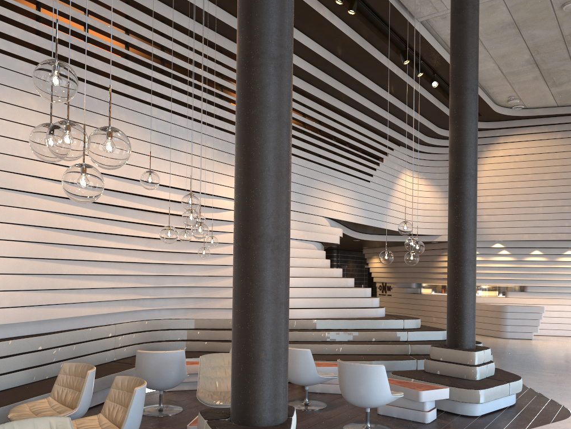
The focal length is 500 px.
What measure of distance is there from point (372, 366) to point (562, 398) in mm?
3598

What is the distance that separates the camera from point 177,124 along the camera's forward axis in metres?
7.31

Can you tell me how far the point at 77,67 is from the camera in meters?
6.09

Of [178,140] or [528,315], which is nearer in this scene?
[178,140]

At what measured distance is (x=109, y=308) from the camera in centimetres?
683

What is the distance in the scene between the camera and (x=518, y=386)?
623 centimetres

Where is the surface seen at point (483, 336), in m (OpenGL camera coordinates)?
(5.65, -3.46, -13.99)

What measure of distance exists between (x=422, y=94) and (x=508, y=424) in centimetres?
799

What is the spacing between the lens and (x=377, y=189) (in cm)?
1256

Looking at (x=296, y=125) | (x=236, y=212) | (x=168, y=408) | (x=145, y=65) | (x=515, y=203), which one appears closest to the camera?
(x=236, y=212)

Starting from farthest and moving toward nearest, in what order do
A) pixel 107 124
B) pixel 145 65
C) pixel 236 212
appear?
pixel 145 65 > pixel 107 124 > pixel 236 212

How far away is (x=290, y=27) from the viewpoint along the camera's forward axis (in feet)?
11.1

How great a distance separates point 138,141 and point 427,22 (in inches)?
222

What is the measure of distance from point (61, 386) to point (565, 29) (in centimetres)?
994

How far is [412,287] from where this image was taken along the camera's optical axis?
17287 millimetres

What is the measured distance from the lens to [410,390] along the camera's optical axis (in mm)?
5574

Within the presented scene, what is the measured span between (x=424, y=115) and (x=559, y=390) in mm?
7755

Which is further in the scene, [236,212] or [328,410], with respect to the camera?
[328,410]

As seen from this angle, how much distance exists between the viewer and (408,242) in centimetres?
569

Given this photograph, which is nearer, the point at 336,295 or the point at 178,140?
the point at 178,140

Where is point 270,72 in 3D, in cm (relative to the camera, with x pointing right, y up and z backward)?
(-10, 89, -325)

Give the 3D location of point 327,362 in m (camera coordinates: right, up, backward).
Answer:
(0.64, -2.24, -7.36)

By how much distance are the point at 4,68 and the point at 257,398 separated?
456 cm
